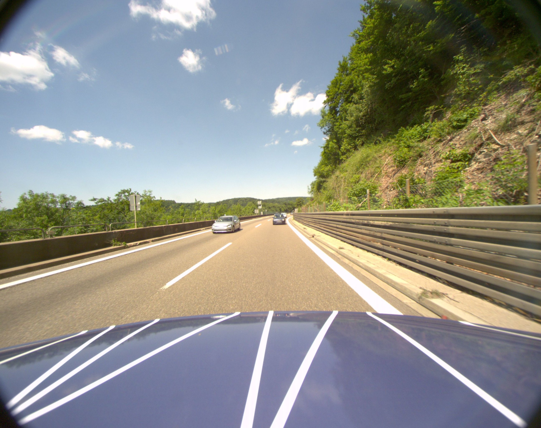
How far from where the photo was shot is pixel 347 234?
7.86 meters

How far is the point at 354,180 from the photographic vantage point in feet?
46.3

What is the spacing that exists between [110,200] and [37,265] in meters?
20.1

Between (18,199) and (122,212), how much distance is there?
7897 millimetres

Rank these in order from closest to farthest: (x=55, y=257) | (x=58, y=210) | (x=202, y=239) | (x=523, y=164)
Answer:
(x=523, y=164) → (x=55, y=257) → (x=202, y=239) → (x=58, y=210)

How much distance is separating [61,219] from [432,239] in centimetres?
3310

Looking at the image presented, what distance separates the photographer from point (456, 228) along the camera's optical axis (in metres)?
3.07

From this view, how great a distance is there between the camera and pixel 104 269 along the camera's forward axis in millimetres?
6304

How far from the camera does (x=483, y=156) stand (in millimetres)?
5993

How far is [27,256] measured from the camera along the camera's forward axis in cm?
607

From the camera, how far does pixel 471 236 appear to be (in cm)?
278

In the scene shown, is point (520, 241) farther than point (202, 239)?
No

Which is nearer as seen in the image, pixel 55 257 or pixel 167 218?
pixel 55 257

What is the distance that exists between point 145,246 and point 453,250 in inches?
485

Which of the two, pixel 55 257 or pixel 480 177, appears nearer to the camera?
pixel 480 177

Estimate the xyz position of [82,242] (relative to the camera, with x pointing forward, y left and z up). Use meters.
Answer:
(7.79, 7.77, -1.10)

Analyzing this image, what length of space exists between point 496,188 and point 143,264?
11.0 m

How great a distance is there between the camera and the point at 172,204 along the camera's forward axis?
2717cm

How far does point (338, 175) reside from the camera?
66.7 ft

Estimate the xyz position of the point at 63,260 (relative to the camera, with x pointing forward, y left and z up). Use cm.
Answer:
(708, 774, -165)

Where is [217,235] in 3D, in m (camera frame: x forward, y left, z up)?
(15.26, 4.37, -1.54)

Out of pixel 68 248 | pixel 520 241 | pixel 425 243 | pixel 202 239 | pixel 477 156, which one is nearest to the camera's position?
pixel 520 241

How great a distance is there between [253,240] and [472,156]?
998 cm
